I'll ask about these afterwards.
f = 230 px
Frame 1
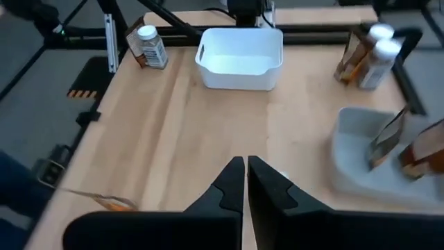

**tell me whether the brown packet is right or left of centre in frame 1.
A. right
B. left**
B

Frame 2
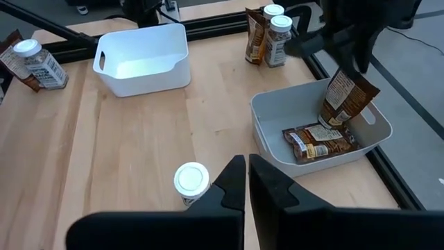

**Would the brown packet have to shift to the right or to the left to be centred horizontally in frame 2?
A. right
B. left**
B

